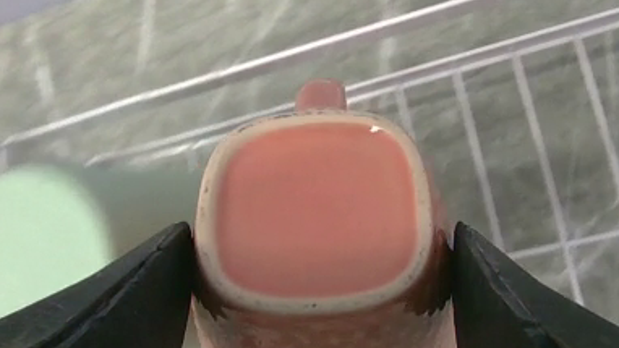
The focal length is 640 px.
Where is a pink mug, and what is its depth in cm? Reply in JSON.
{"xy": [324, 313], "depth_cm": 11.9}
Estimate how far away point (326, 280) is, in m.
0.121
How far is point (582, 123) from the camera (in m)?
0.310
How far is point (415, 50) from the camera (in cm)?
33.6
